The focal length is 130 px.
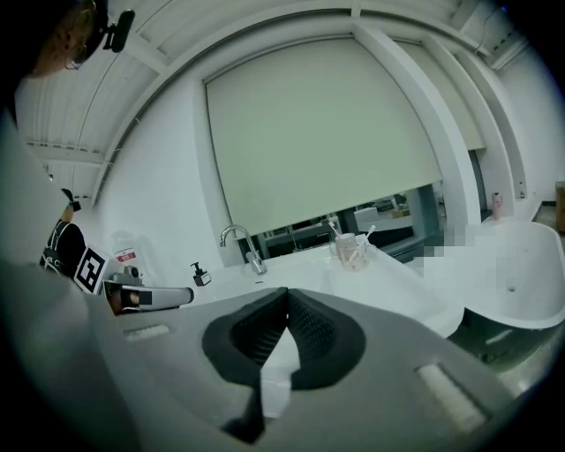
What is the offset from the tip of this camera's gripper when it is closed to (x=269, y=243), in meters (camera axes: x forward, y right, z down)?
(1.383, -0.161, 0.176)

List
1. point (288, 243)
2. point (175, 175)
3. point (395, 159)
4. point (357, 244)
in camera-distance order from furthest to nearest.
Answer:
1. point (288, 243)
2. point (175, 175)
3. point (395, 159)
4. point (357, 244)

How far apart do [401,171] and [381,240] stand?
815 millimetres

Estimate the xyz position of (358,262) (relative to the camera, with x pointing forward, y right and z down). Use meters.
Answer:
(0.408, 0.250, 0.134)

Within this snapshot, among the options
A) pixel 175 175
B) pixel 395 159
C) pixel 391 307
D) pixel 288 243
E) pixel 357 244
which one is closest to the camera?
pixel 391 307

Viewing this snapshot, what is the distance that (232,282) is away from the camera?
0.62 metres

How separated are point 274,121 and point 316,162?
0.43 metres

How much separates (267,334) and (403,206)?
367.7cm

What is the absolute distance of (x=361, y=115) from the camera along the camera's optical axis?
26.78 inches

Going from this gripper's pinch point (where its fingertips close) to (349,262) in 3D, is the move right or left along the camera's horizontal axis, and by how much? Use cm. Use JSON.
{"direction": "right", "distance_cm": 23.2}

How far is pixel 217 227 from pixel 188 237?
238 millimetres

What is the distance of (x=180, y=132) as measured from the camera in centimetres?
74.3

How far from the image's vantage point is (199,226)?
75.7 centimetres

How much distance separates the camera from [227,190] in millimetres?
905

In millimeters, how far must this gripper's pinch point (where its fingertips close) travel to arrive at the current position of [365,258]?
423

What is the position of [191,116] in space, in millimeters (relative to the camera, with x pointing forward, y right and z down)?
(715, -697, -798)

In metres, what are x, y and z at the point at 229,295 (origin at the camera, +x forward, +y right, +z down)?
(0.498, -0.233, 0.304)

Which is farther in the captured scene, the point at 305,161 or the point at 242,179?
the point at 242,179

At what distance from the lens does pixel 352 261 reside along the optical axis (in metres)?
0.41

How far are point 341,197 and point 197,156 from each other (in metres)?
0.95

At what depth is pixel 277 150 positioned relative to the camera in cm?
80.6

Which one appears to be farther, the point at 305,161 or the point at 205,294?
the point at 305,161

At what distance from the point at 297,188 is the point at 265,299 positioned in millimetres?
772

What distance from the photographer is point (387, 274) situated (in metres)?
0.31

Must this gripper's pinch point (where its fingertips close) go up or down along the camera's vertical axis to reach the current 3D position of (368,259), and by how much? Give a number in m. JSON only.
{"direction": "down", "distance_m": 0.078}

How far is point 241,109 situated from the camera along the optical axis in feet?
2.71
